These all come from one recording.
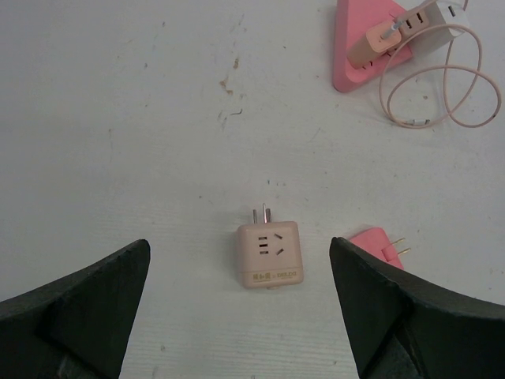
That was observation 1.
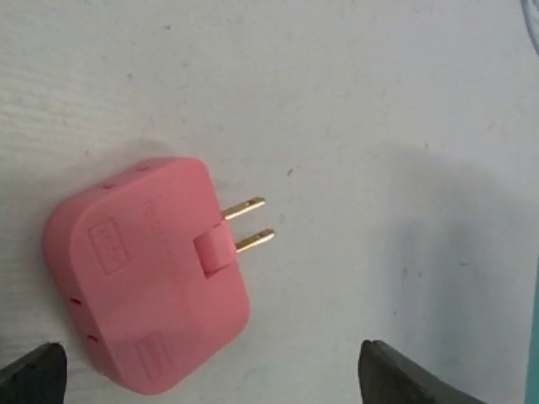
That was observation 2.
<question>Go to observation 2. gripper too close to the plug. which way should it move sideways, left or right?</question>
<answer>right</answer>
